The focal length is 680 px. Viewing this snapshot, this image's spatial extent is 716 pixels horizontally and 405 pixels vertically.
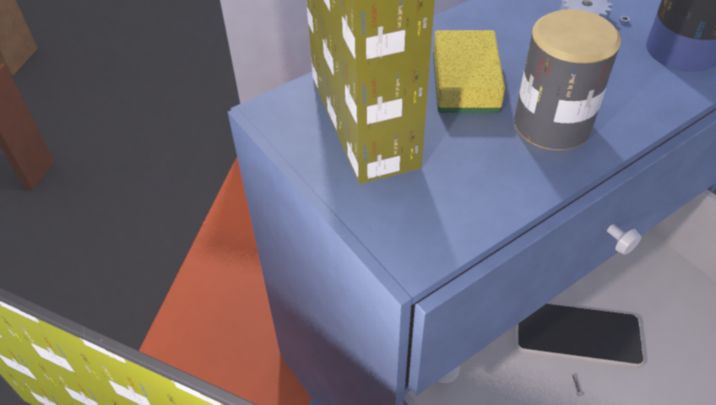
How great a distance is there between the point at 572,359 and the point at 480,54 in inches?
16.18

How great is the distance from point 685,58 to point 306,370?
0.619 m

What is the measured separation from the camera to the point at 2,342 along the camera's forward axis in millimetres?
688

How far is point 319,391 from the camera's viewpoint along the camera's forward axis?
3.121 ft

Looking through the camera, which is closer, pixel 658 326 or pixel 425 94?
pixel 425 94

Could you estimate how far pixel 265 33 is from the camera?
1.209 m

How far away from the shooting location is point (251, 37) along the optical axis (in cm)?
122.4

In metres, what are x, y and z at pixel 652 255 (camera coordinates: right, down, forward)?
(0.415, 0.074, 0.963)

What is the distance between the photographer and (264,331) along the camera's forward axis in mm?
1097

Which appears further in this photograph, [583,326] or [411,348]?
[583,326]

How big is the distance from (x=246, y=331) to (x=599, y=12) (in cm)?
70.1

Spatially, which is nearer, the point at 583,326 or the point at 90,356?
the point at 90,356

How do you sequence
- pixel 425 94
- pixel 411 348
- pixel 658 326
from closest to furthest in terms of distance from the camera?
pixel 425 94, pixel 411 348, pixel 658 326

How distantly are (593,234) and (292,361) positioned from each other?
51.4 cm

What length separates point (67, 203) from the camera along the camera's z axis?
2.323 meters

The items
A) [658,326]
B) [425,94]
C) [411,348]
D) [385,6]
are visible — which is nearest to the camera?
[385,6]

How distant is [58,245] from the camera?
2208mm

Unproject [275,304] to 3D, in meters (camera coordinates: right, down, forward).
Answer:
(-0.111, 0.138, 0.924)

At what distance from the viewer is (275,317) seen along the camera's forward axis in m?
0.966

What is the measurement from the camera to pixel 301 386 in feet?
3.394

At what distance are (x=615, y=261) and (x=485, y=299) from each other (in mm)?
427

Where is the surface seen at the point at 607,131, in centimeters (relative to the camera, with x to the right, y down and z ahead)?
(24.1, -6.9, 66.1)

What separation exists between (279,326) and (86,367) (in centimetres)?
38.5
